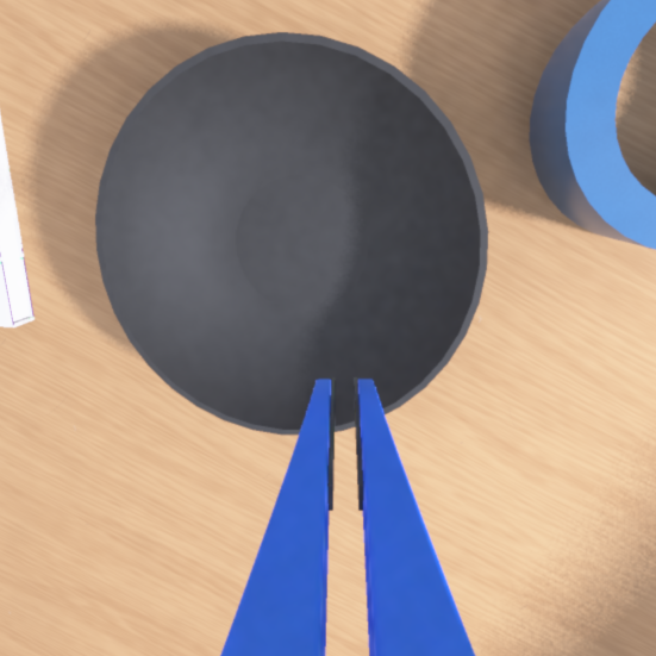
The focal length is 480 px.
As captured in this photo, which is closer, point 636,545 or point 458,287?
point 458,287

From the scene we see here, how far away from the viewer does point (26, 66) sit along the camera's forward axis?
0.238m

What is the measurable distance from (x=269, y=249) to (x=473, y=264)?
0.338ft

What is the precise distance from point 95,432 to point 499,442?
242mm

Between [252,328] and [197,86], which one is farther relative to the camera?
[252,328]

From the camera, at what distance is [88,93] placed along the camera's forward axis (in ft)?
0.781

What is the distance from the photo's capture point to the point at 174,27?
0.736 ft

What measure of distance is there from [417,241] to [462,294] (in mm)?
37

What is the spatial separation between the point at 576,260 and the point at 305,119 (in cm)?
14.5

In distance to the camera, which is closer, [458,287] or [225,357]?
[458,287]

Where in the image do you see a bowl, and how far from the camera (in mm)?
(291, 230), 241 mm

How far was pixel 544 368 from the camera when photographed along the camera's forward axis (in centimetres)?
24.9

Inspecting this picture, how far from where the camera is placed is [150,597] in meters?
0.331

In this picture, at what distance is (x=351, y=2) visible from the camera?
0.696 ft

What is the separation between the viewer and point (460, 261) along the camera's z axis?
0.674ft

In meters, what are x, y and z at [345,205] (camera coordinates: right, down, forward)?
(0.009, -0.060, 0.234)

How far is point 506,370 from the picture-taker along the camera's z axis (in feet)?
0.827

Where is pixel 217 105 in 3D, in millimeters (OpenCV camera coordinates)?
(-48, -97, 207)
